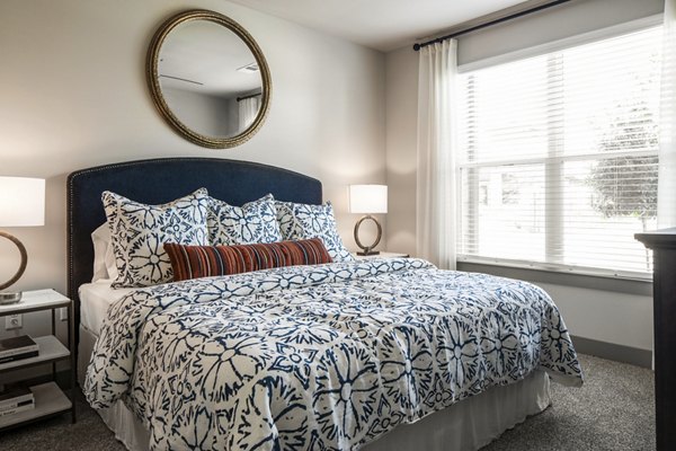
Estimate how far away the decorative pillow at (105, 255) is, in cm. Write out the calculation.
Edges: (103, 223), (104, 281)
True span ≈ 34.5 cm
Span in pixels = √((104 − 103)² + (281 − 223)²) = 58 px
Focal length ≈ 450 px
Distance = focal length × true span / span in pixels = 450 × 34.5 / 58 = 267.7 cm
